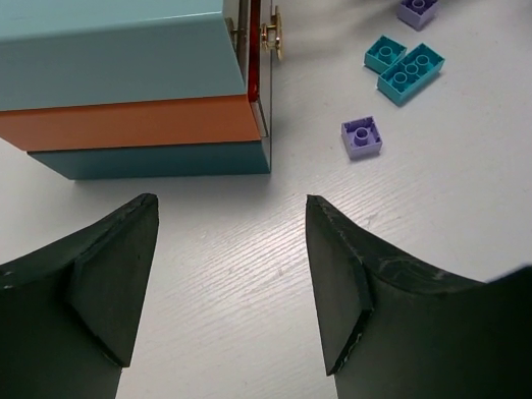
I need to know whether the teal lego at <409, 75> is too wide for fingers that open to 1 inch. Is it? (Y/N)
Y.
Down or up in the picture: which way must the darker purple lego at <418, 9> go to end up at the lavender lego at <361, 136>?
Down.
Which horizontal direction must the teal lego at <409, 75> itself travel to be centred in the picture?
Left.
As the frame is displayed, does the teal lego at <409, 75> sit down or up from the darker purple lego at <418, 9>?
Down.
